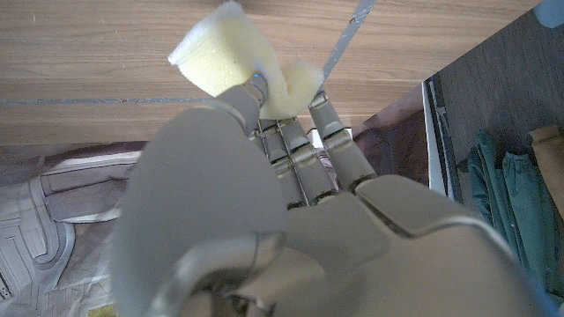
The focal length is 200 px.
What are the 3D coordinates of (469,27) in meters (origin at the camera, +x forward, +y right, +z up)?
(0.265, 0.258, 0.169)

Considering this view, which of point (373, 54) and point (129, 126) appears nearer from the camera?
point (373, 54)

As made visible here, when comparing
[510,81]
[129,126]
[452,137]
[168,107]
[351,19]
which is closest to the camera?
[351,19]

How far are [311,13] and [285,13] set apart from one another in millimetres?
31

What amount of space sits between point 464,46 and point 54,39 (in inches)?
22.02

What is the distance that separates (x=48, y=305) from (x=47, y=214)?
0.227m

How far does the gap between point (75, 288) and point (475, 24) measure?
39.13 inches

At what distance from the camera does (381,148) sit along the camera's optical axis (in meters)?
0.710

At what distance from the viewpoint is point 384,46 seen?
0.946 ft

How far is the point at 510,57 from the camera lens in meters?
1.103

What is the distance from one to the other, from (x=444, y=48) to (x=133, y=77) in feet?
1.618

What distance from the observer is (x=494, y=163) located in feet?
3.785

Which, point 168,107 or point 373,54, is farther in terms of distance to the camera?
point 168,107

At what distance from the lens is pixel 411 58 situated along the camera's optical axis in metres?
0.319

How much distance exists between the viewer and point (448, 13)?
24.1cm

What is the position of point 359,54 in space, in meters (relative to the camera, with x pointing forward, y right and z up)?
(0.302, 0.125, 0.155)

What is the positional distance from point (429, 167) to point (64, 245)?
1.152 m

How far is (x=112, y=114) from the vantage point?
435mm

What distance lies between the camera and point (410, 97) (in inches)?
27.07

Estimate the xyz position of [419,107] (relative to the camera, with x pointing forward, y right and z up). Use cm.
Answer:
(68.5, 49.4, 18.0)

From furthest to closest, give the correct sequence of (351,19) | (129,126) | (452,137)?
1. (452,137)
2. (129,126)
3. (351,19)

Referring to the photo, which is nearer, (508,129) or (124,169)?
(124,169)

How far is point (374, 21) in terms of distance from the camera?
24.5 centimetres
